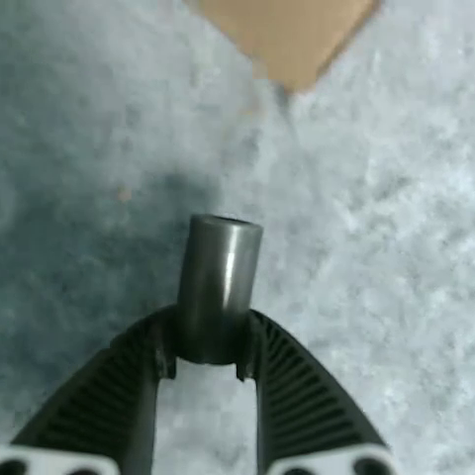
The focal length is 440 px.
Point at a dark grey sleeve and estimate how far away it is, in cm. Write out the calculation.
Position in the image: (218, 287)
Edge pixels: (202, 363), (227, 218)
Span in the image = √((227 − 202)² + (363 − 218)²) = 147 px
Actual span ≈ 3.8 cm
Depth = focal length × actual span ÷ span in the image = 440 × 3.8 ÷ 147 = 11.4 cm
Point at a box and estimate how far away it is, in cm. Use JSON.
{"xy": [285, 41], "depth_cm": 13.4}
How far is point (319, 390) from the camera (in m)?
0.09
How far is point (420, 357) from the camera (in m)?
0.16
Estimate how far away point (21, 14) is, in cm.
13.9
